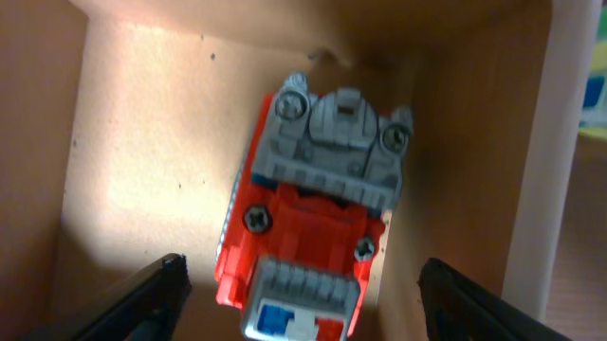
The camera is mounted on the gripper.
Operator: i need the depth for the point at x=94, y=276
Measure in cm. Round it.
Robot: Roughly 17 cm.
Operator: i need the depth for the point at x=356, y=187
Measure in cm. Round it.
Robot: Roughly 10 cm.
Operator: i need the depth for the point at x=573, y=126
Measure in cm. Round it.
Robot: Roughly 7 cm.
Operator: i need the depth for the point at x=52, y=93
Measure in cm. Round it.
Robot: Roughly 15 cm.
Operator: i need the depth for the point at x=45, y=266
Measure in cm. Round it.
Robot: Roughly 16 cm.
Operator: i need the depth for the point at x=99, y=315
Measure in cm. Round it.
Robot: Roughly 6 cm.
